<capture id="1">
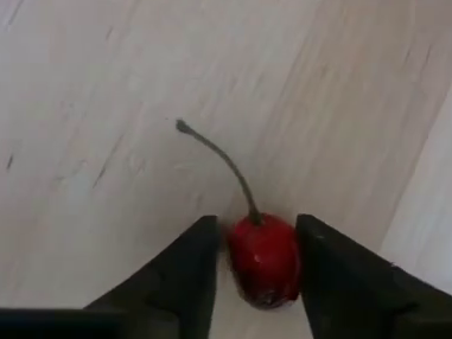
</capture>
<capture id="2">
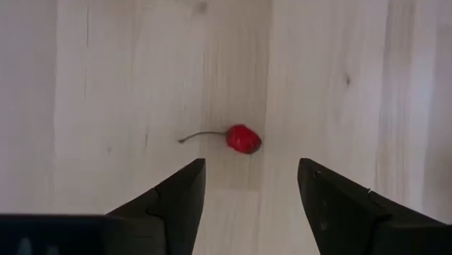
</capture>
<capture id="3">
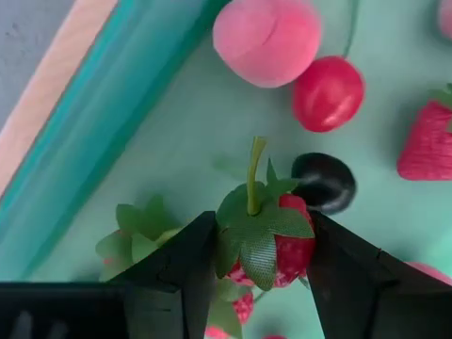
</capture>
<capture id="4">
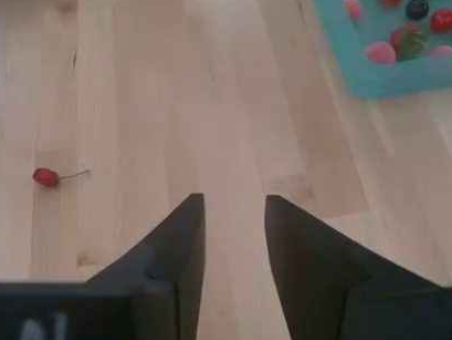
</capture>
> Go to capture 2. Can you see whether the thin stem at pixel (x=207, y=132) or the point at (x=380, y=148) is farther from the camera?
point at (x=380, y=148)
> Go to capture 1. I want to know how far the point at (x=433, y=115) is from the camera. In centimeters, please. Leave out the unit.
11.7
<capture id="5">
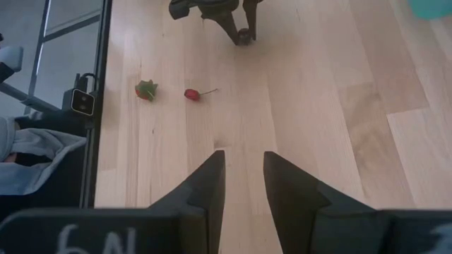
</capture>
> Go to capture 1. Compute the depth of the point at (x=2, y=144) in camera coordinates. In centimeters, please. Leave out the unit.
9.9
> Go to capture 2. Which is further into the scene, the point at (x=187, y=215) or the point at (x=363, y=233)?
point at (x=187, y=215)
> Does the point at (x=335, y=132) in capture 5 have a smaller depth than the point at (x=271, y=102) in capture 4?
Yes
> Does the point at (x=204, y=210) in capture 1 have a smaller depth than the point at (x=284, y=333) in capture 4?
Yes
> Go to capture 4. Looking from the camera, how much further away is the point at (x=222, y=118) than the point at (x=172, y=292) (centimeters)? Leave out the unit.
33.1
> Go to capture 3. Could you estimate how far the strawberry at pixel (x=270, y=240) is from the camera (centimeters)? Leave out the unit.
8.6
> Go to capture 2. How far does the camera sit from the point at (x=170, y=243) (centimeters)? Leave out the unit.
7.3
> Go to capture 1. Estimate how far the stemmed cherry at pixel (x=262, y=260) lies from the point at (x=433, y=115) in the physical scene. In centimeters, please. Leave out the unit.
7.0
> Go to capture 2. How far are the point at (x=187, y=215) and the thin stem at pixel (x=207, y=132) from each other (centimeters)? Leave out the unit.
8.9
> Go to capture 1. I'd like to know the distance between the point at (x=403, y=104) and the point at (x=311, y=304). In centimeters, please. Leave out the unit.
6.5
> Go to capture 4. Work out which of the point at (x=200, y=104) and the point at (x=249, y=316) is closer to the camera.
point at (x=249, y=316)
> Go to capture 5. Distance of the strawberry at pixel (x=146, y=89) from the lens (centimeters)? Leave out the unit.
39.6
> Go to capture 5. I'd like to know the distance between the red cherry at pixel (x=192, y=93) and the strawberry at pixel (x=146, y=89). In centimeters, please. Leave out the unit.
8.8
